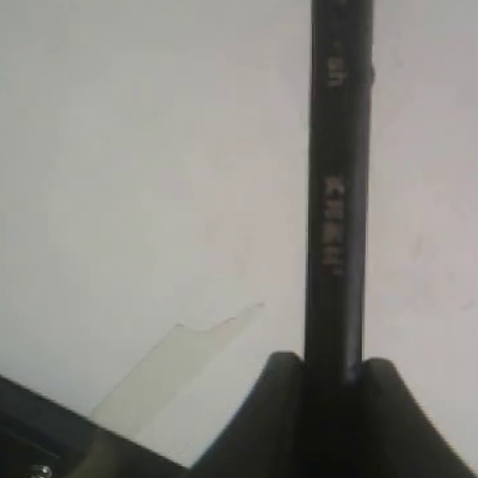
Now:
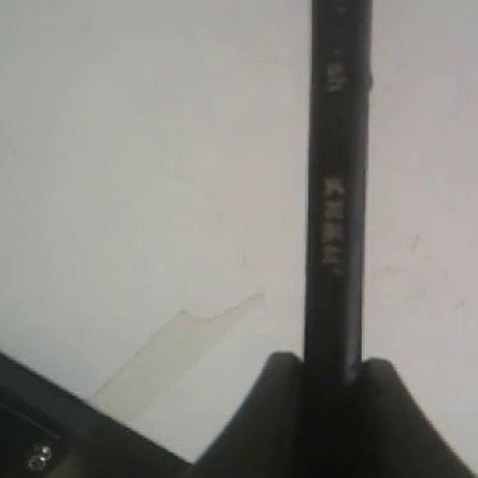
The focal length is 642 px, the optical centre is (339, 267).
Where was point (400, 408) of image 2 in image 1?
on the gripper
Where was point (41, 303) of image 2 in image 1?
[32, 322]
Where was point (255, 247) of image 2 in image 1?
[250, 256]
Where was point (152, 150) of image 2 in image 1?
[136, 162]
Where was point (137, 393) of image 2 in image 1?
[138, 407]
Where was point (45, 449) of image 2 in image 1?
[44, 469]
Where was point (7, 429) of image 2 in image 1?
[4, 450]
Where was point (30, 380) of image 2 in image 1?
[27, 399]
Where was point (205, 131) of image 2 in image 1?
[191, 139]
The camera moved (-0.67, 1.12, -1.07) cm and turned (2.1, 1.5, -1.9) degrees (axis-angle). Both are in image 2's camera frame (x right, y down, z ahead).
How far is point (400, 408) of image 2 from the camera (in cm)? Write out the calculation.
In image 1: it moves with the camera, so can't triangulate
Depth by eye ~ 9.7 cm
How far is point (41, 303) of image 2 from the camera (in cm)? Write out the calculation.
In image 1: (32, 322)
Lens distortion: small
With the camera's turn undone = (32, 322) rotated by (-2.1, -1.5, 1.9) degrees = (8, 336)
Parallax in x = 8 - 41 = -33 px
Pixels from centre = 8 - 339 = -331 px
Depth = (focal length * move right - pixels from centre * move ahead) / parallax = (642 * (-0.67) - (-331) * (-1.07)) / (-33) = (-430.14 - 354.17) / (-33) = -784.31 / (-33) = 23.8 cm
